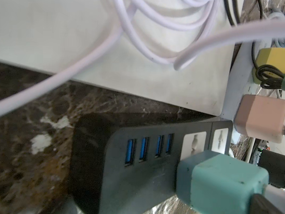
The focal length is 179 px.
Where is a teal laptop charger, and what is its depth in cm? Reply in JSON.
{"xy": [220, 192], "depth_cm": 9.8}
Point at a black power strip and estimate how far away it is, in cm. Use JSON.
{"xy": [127, 178], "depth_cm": 8.9}
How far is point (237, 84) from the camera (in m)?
0.23
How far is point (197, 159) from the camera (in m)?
0.12
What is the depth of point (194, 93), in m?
0.15
